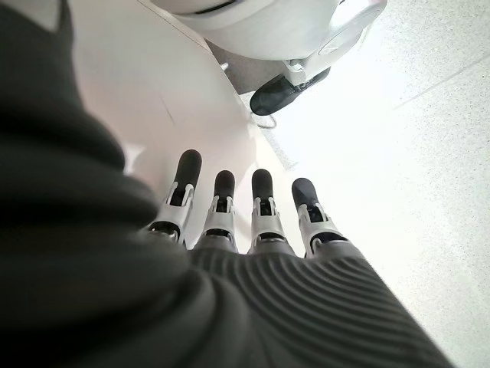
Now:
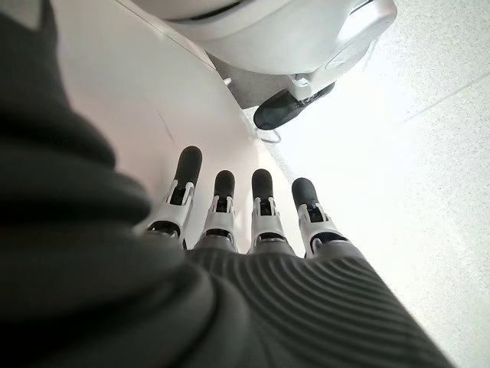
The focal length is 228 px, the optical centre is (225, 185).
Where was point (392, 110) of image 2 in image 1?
[385, 95]
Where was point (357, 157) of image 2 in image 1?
[350, 142]
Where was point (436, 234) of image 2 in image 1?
[422, 217]
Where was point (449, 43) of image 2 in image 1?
[442, 29]
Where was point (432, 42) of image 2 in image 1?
[426, 28]
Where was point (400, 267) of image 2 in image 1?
[387, 248]
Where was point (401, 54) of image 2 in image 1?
[396, 39]
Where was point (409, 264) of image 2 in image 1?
[397, 244]
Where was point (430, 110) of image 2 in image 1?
[422, 96]
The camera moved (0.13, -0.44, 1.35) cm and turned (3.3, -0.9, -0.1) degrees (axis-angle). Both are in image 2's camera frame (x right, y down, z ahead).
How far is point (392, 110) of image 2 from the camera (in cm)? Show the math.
Match in image 1: (385, 95)
Lens distortion: small
Corrected for the turn = (385, 95) rotated by (-3.3, 0.9, 0.1) degrees = (387, 109)
Shift in x = 387 − 392 = -5 px, too small to triangulate
Estimated depth ≈ 44.5 cm
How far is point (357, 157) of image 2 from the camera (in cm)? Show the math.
Match in image 1: (350, 142)
Lens distortion: small
Corrected for the turn = (350, 142) rotated by (-3.3, 0.9, 0.1) degrees = (354, 155)
Shift in x = 354 − 357 = -3 px, too small to triangulate
Estimated depth ≈ 48.1 cm
